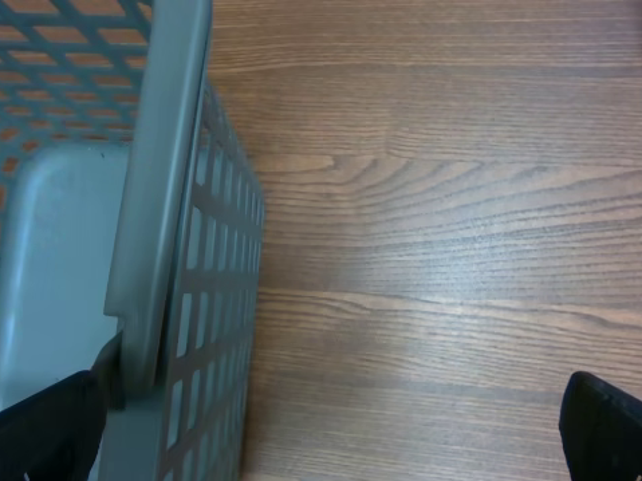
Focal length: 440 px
In camera coordinates, the spot at pixel (x=512, y=336) has a depth of 0.360 meters.
Seen from the camera, the spot at pixel (x=39, y=212) lies at a depth of 0.387 meters.
By my estimate, the spot at pixel (x=404, y=354) is 0.368 meters from the camera.
